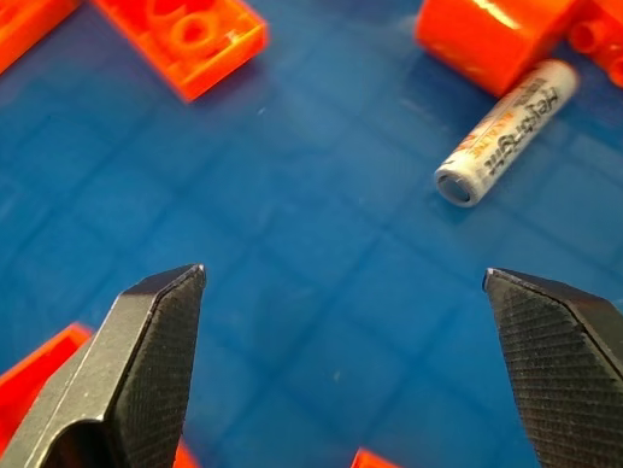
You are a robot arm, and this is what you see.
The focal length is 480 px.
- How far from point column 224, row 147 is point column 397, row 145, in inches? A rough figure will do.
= 2
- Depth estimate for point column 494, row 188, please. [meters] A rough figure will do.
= 0.15
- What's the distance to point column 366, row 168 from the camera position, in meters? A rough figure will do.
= 0.16
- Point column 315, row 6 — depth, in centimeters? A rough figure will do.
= 17
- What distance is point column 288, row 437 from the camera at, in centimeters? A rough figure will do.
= 13
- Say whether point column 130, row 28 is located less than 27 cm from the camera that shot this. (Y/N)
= Y
